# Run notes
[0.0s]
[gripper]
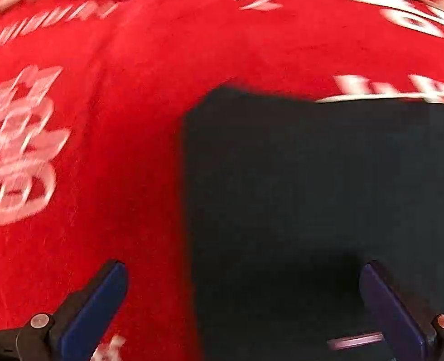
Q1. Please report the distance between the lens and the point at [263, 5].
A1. 29.7 cm

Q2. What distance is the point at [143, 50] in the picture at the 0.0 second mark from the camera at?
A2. 27.4 cm

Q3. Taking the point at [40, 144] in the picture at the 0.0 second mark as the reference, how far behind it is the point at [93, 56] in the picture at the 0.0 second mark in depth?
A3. 5.9 cm

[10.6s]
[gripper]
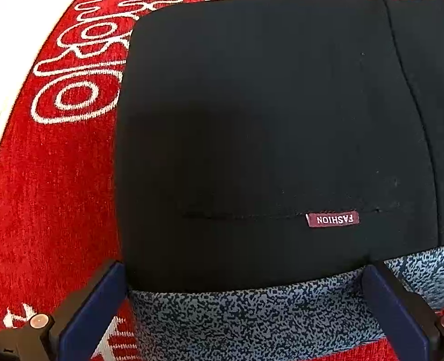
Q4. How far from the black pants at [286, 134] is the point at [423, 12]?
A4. 12.7 cm

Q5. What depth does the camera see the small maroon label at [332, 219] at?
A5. 10.2 cm

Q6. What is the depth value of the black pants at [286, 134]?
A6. 11.4 cm

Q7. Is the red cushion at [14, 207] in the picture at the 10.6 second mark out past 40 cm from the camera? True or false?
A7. False

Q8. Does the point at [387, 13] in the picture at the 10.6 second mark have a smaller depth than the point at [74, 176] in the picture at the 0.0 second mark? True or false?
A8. True

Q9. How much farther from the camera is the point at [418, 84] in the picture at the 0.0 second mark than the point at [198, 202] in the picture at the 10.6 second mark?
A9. 14.0 cm

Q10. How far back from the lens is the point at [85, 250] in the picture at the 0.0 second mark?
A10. 20.0 cm

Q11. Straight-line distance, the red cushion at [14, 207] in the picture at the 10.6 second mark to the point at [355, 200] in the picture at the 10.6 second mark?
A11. 20.4 cm

